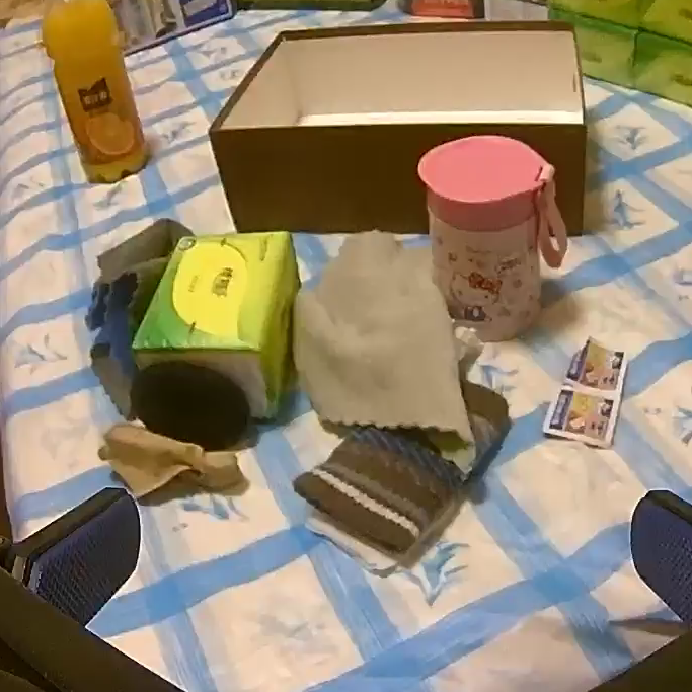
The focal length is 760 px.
### Rotate the picture so its right edge becomes the top. Is the orange juice bottle seen at x=80, y=27 now above or below the pink Hello Kitty cup?
below

### If this image had been mistakenly mirrored left-to-right, on which side of the green tissue pack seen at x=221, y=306 would the pink Hello Kitty cup appear, right or left?
left

### If y counts upward from the bottom of the image, does max(y of the pink Hello Kitty cup, y of the orange juice bottle seen at x=80, y=27) equal the y of the pink Hello Kitty cup?
no

### Which way would a fan aimed from the green tissue pack at the orange juice bottle seen at x=80, y=27 push the air, left or right as seen by the camera?
left

### Suppose the image is rotated 180 degrees. Which of the orange juice bottle seen at x=80, y=27 or the green tissue pack would end up nearer the top edge?
the green tissue pack

### If an ultrasonic sensor beside the lens pinged both, which echo would return first: the pink Hello Kitty cup or the orange juice bottle seen at x=80, y=27?
the pink Hello Kitty cup

